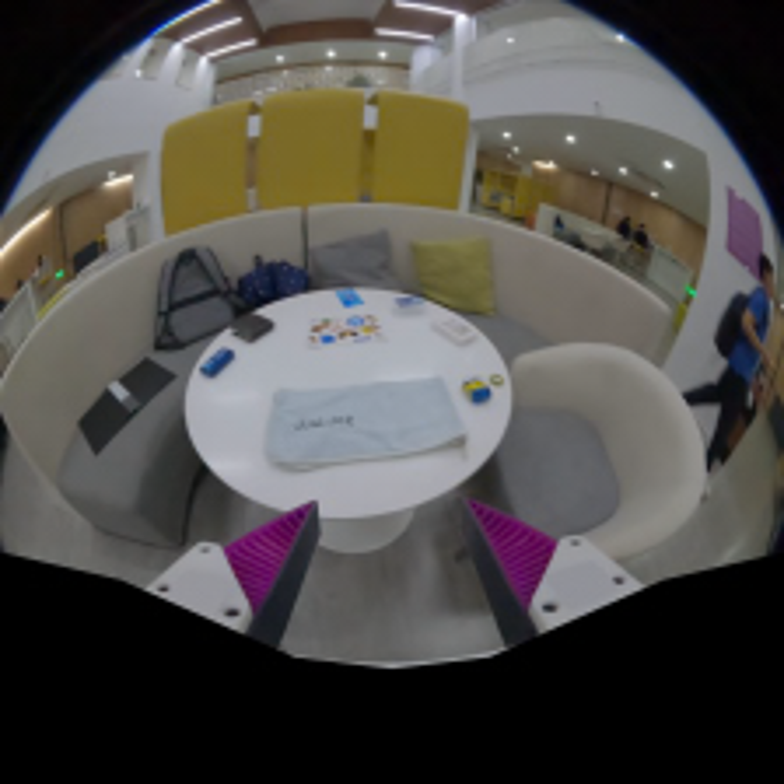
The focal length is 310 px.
the towel seen at <365, 421> range from camera - 58.8 cm
longest extent of the towel seen at <365, 421> - 38.3 cm
the round white table seen at <246, 439> z distance from camera - 54.5 cm
the towel seen at <365, 421> to the round white table seen at <246, 439> dist - 23.9 cm
